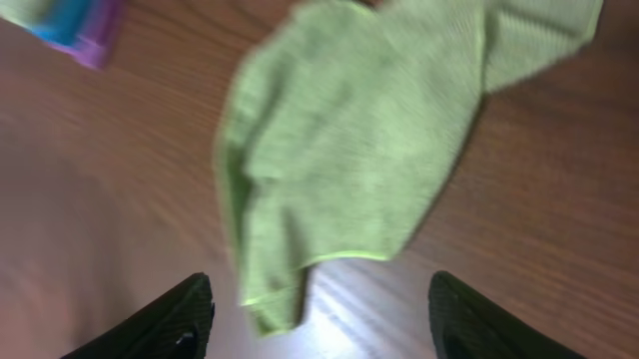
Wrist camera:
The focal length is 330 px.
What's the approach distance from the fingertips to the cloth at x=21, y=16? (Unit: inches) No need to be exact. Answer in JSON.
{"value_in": 11}
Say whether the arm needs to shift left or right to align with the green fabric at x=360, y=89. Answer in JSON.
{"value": "right"}
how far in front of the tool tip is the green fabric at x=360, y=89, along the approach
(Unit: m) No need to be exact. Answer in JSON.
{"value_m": 0.17}
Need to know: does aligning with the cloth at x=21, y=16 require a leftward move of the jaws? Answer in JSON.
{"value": true}
